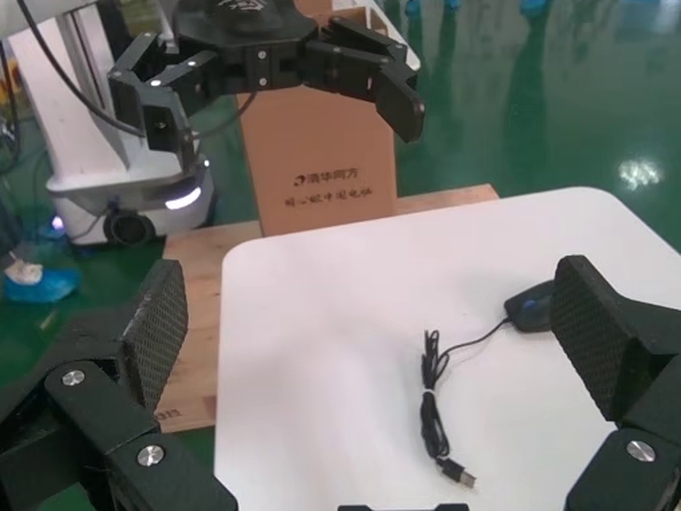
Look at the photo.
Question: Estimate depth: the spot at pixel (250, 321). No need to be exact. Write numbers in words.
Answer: Twenty-six inches.

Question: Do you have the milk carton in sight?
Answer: No.

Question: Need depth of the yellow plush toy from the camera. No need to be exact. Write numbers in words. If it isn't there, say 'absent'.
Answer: absent

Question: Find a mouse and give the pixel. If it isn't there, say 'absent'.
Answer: (533, 308)

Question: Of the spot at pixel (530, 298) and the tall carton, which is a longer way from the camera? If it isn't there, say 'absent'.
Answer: The tall carton.

